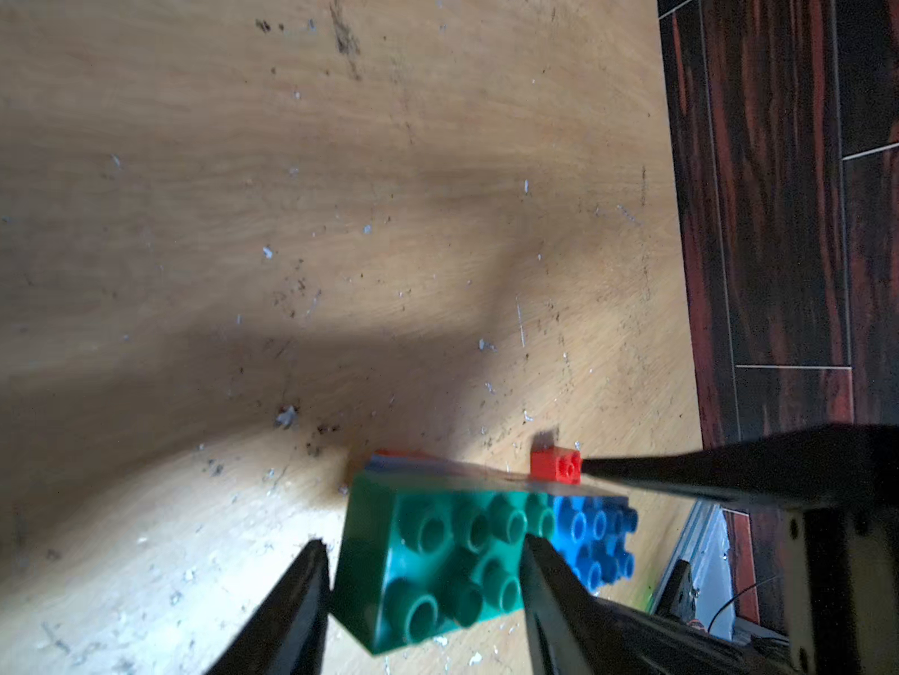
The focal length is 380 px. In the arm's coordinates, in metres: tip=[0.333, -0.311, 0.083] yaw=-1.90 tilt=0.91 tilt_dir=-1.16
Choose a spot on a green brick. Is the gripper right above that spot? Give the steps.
Green brick: at (427, 572)
Spot straight below the gripper: (420, 556)
Offset right in the picture: about -0.005 m
Offset up in the picture: about -0.001 m
Picture right, in the arm's axes = (cos(yaw), sin(yaw)) = (cos(-1.90), sin(-1.90)) = (-0.323, -0.946)
Picture up, in the arm's axes = (-sin(yaw), cos(yaw)) = (0.946, -0.323)
Move = offset right * picture right + offset up * picture up = -0.005 * (-0.323, -0.946) + (-0.001) * (0.946, -0.323) = (0.001, 0.005) m
Target = tip + move = (0.333, -0.311) + (0.001, 0.005) = (0.334, -0.306) m
Length of the move = sqrt(0.001^2 + 0.005^2) = 0.005 m
Lined up (within 0.02 m)? 0.005 < 0.02, so yes
